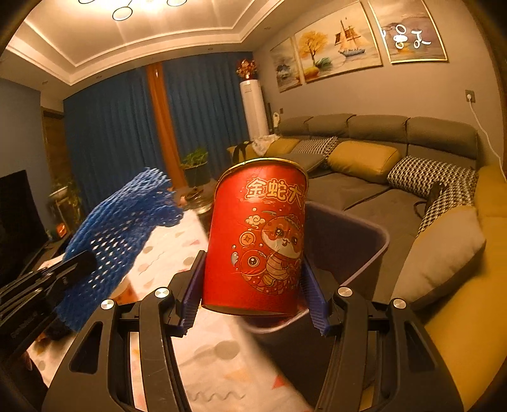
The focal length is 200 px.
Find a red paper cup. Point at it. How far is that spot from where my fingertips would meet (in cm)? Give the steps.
Where the fingertips would meet: pixel (253, 261), depth: about 12.9 cm
Red paper cup: pixel (256, 238), depth: about 9.2 cm
Forward = object depth - fingertip depth = 9.2 - 12.9 = -3.7 cm
Right of the fingertips: about 0.1 cm
Down from the fingertips: about -2.2 cm
Straight-line distance = sqrt(forward^2 + right^2 + down^2) = sqrt((-3.7)^2 + 0.1^2 + (-2.2)^2) = 4.3 cm
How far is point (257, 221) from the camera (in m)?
0.096
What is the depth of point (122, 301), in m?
0.231
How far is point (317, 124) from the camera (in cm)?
206.4
